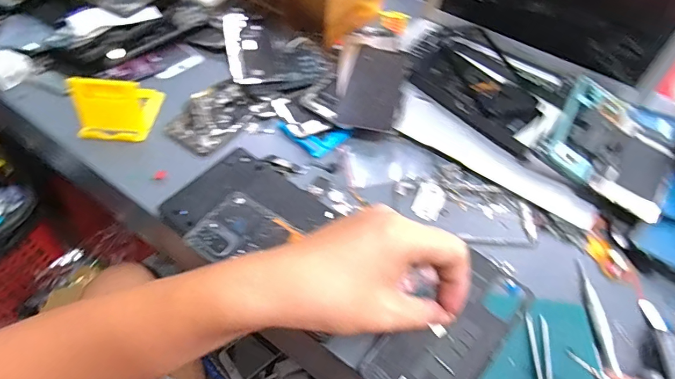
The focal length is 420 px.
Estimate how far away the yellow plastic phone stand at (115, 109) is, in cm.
47.7
